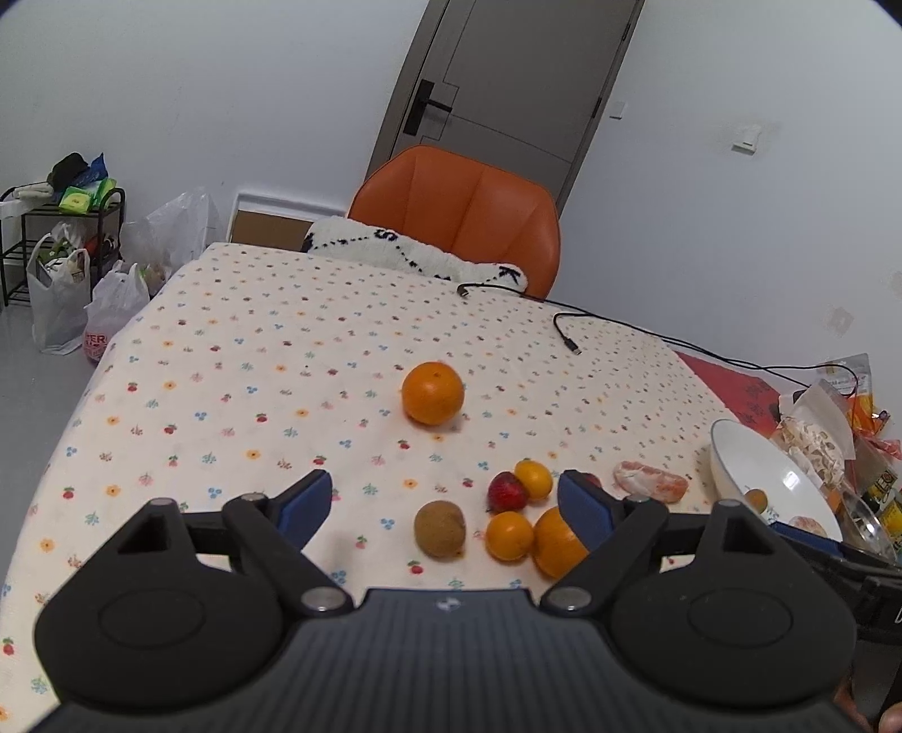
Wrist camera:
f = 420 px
Measure the width of the small orange at 433,388 from the image. In centimeters, please. Round it.
Approx. 4 centimetres.
Verify: width of the small round brown longan at 440,528 > 1.4 centimetres? True or false?
True.
Hey, which is nearer the camera, the small round brown longan at 440,528 or the small yellow fruit at 534,474?
The small round brown longan.
